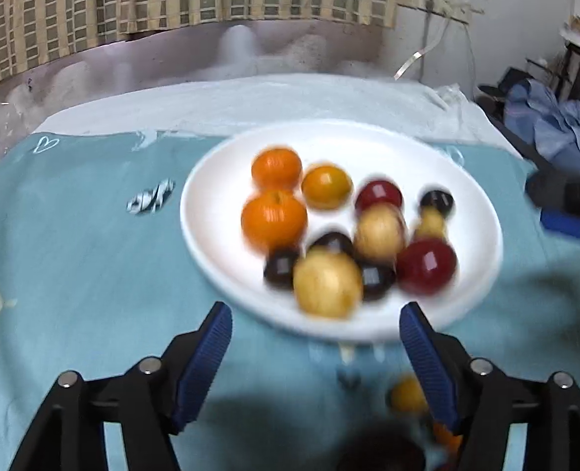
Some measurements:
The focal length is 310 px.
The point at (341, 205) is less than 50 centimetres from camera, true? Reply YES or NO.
YES.
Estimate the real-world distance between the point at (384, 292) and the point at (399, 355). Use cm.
4.1 centimetres.
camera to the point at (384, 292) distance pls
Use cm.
17.5 centimetres.
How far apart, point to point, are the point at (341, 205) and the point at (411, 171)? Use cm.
10.4 centimetres.
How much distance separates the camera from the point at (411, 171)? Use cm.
29.0 centimetres.
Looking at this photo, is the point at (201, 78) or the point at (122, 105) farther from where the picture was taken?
The point at (201, 78).
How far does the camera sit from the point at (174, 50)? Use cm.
81.1 centimetres.
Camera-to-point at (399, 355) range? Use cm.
16.5 centimetres.
